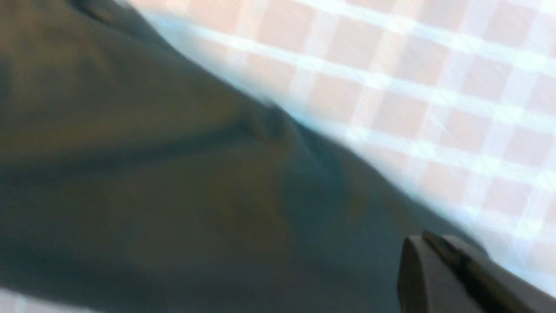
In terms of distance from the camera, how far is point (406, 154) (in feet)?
0.890

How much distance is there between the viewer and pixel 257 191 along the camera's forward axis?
0.832 feet

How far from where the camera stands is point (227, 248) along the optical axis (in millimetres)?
254

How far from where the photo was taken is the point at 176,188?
25.0 centimetres

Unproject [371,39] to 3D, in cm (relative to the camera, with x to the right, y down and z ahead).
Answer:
(5.6, -8.2, 26.0)

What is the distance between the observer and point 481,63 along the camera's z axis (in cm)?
26.4

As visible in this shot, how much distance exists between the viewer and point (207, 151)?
0.251 metres

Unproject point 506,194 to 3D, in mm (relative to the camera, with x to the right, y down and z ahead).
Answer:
(154, 22, 277)

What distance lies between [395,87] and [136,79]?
0.548ft

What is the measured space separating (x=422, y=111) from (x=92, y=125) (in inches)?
8.36

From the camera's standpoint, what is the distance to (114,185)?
24.8 centimetres

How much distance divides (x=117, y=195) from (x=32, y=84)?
8.3 cm

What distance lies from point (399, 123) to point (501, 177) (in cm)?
8.1

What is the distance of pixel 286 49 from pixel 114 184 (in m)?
0.139

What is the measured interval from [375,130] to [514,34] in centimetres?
11.1

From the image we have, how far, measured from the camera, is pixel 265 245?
25.6cm

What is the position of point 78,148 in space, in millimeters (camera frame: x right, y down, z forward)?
(-126, -9, 242)

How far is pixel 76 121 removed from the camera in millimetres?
241
